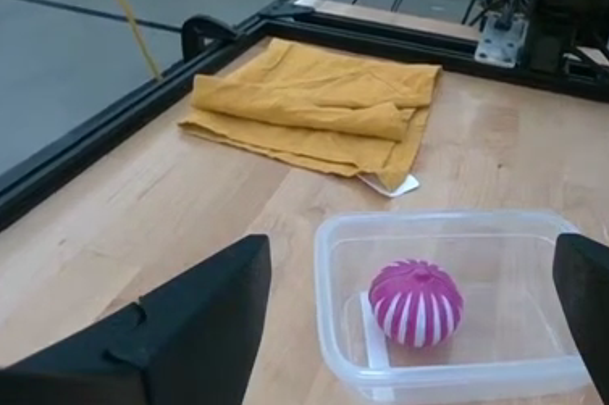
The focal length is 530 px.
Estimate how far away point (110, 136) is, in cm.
47.0
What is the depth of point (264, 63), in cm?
61.8
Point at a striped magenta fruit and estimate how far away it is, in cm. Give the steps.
Position in the image: (414, 292)
Opposite edges: (393, 264), (439, 341)
Size in the image = √((439 − 393)² + (341 − 264)²) = 90 px
Actual size ≈ 5.3 cm
Depth = focal length × actual size ÷ size in the image = 530 × 5.3 ÷ 90 = 31.2 cm
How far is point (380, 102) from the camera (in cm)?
55.7
